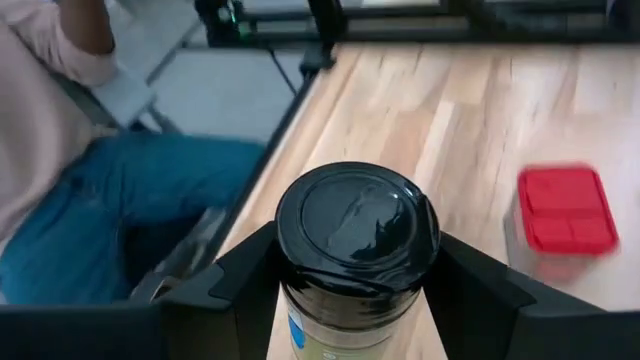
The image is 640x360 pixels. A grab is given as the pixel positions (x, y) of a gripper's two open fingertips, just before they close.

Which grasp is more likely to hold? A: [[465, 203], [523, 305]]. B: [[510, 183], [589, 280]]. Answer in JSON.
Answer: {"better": "B", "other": "slips"}

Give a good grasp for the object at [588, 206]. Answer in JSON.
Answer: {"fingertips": [[510, 183], [602, 276]]}

